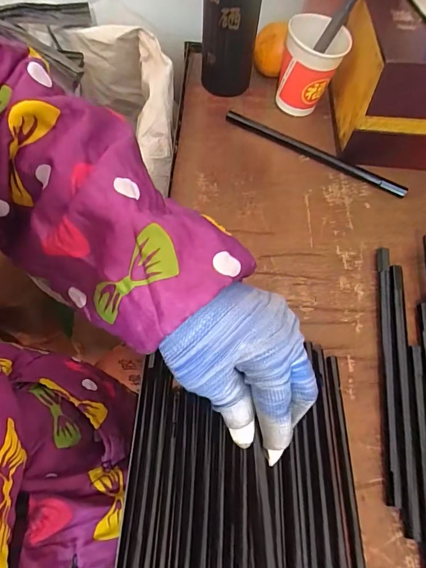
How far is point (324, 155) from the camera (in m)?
0.417
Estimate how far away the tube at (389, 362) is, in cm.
31.8
